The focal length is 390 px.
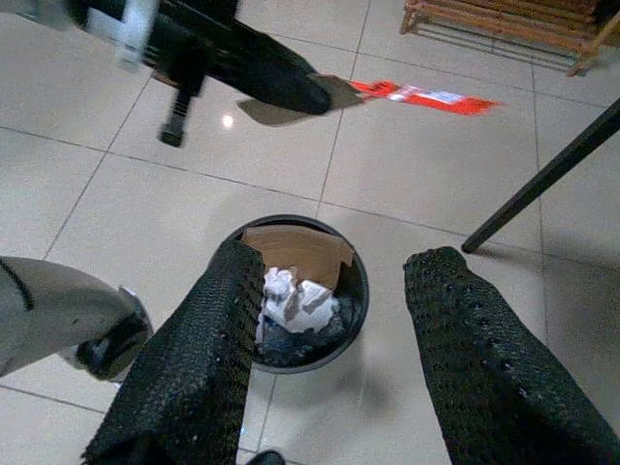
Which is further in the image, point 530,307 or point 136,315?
point 530,307

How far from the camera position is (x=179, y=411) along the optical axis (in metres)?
0.057

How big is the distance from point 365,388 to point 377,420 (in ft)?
0.193

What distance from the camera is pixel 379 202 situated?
0.918 m

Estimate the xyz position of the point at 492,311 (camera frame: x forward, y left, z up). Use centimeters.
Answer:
(7.0, -3.3, -1.5)

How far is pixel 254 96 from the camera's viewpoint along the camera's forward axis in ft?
0.749

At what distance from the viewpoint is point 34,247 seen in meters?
0.843

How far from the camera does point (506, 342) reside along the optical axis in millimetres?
64

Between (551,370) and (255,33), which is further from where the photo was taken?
(255,33)

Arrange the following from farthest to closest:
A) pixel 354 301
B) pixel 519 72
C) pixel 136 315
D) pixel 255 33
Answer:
pixel 519 72
pixel 354 301
pixel 136 315
pixel 255 33

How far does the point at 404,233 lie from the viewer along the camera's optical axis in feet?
2.921

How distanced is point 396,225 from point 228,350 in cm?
85.8

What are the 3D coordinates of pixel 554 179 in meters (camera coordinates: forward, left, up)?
(0.611, -0.381, 0.077)

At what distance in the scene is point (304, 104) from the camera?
0.754ft

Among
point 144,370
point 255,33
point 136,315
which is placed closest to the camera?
point 144,370

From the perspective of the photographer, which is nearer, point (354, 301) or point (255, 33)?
point (255, 33)

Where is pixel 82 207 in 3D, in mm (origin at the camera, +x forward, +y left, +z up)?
(885, 514, 48)

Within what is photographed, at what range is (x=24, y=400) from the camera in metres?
0.715

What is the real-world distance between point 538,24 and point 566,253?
65.9 centimetres

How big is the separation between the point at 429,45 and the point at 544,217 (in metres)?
0.579

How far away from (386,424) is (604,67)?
45.26 inches

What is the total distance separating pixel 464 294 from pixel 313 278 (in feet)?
2.034

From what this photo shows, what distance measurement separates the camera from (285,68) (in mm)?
218
